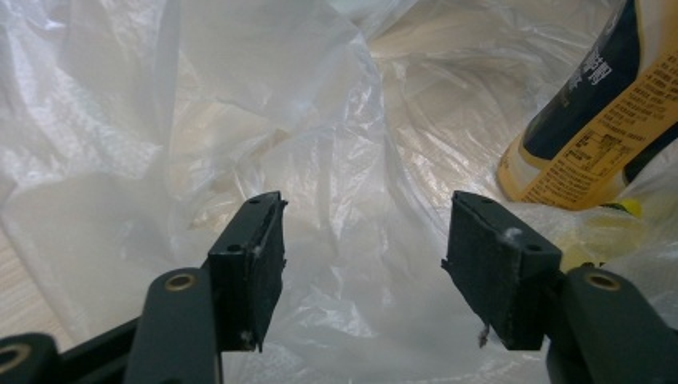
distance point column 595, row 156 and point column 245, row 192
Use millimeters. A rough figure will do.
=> 179 mm
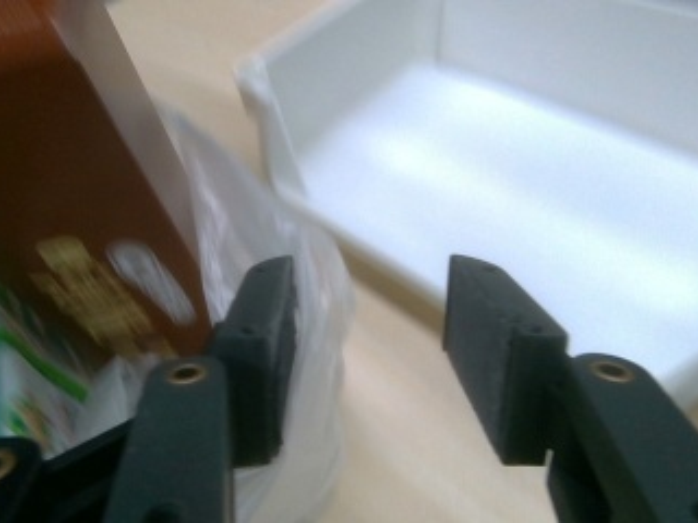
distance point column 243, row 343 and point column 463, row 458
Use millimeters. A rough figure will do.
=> 177 mm
